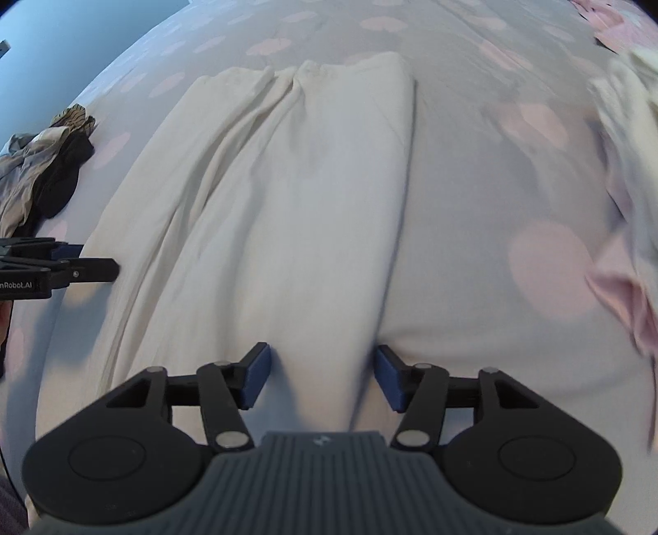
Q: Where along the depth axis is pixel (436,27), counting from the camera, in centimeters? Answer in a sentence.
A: The distance between the lens and pixel (436,27) is 31 centimeters.
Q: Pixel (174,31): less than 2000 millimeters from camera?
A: yes
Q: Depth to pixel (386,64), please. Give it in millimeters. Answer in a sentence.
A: The distance from the camera to pixel (386,64) is 275 millimeters.
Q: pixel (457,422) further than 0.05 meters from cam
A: yes
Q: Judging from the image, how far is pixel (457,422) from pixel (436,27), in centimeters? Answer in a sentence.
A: Pixel (457,422) and pixel (436,27) are 47 centimeters apart.
